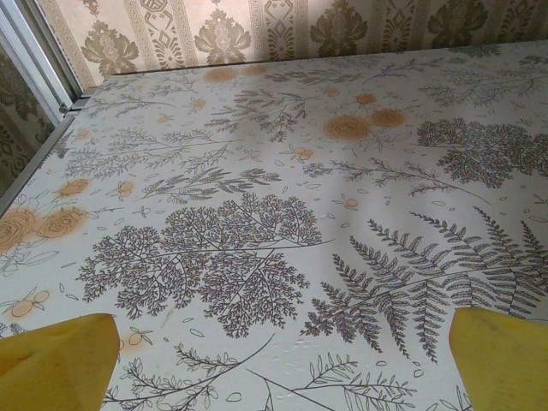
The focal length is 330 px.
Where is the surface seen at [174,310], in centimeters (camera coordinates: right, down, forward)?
(-5.8, 5.9, 18.9)

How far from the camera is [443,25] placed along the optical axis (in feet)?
1.307

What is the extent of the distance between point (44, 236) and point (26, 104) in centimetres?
25.2

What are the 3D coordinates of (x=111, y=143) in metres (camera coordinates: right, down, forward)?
(-0.156, -0.059, 0.313)

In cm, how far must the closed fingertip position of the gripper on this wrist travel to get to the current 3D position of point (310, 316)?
9.1

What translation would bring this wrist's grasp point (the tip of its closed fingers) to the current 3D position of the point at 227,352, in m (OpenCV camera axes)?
(-0.027, 0.040, 0.076)

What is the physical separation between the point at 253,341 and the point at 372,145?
0.185 m

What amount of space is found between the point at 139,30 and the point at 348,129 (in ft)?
0.941

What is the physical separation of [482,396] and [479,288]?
0.120m

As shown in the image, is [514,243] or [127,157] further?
[127,157]

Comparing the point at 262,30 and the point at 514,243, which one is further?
the point at 262,30

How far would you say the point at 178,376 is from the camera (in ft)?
0.537

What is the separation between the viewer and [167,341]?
176 mm

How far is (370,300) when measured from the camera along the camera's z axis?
18.3 centimetres

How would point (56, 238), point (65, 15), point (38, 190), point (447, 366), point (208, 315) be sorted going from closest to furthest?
point (447, 366) < point (208, 315) < point (56, 238) < point (38, 190) < point (65, 15)

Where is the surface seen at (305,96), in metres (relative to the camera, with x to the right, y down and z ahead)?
(0.029, -0.113, 0.344)

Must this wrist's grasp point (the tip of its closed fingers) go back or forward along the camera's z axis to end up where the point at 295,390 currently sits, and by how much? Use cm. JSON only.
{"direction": "forward", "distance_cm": 6.1}

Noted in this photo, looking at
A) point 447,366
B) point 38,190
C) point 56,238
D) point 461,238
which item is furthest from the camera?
point 38,190

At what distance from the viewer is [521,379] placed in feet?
0.222

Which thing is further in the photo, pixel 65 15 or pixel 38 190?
pixel 65 15

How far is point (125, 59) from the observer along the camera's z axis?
42.0 cm

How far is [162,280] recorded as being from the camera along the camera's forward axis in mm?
203

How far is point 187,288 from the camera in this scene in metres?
0.198

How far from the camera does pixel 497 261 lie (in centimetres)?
19.4

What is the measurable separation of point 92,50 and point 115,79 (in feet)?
0.152

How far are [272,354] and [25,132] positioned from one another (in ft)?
1.320

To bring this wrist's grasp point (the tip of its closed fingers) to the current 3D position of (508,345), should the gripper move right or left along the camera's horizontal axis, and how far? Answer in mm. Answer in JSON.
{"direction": "right", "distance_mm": 48}
